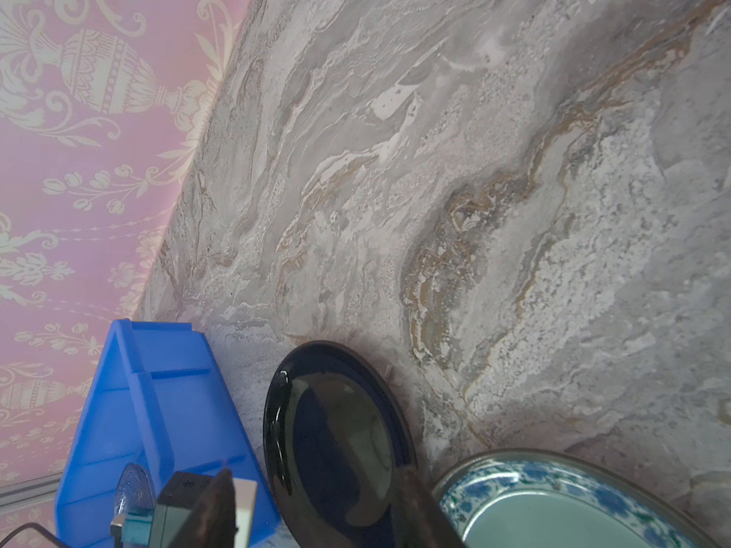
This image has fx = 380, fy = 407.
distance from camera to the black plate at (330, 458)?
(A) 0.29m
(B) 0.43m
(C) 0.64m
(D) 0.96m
(A) 0.29m
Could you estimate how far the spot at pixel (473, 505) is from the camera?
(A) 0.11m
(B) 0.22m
(B) 0.22m
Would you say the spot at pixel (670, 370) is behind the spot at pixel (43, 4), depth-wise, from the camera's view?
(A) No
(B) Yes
(A) No
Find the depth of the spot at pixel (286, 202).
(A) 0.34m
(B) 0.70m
(A) 0.34m
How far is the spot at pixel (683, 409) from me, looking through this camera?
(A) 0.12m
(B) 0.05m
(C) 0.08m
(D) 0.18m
(D) 0.18m
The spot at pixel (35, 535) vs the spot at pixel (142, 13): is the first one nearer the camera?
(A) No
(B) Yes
(A) No
